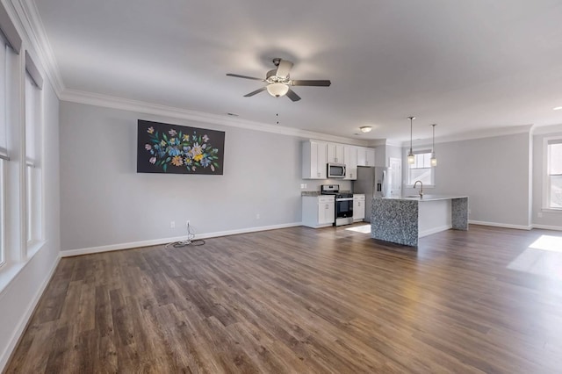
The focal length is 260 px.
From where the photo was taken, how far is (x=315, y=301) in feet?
8.58

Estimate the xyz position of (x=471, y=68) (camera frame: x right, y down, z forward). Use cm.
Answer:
(231, -143, 311)

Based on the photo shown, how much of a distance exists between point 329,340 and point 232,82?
3285mm

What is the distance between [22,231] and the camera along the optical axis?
2.17 meters

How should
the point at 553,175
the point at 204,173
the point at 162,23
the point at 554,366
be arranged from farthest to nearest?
the point at 553,175
the point at 204,173
the point at 162,23
the point at 554,366

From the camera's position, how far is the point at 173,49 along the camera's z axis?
2.75m

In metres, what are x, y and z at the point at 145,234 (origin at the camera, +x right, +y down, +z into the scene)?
(-2.51, 0.88, 4.74)

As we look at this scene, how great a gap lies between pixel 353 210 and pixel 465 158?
11.7 ft

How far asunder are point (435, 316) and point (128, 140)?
16.7 feet

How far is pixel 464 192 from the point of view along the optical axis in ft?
24.5

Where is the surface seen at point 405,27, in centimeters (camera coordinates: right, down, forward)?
(112, -143, 231)

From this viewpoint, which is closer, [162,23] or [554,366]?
[554,366]

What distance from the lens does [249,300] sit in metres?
2.64

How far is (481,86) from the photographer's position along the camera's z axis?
3654 millimetres

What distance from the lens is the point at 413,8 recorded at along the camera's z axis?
80.7 inches

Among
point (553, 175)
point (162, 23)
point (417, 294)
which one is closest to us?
point (162, 23)

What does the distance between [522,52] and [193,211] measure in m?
5.39

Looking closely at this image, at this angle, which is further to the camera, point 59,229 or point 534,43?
point 59,229

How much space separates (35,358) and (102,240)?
291cm

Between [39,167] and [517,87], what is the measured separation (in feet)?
20.7

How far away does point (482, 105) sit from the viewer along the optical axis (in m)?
4.58

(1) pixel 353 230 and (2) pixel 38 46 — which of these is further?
(1) pixel 353 230

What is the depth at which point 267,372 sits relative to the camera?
165 cm
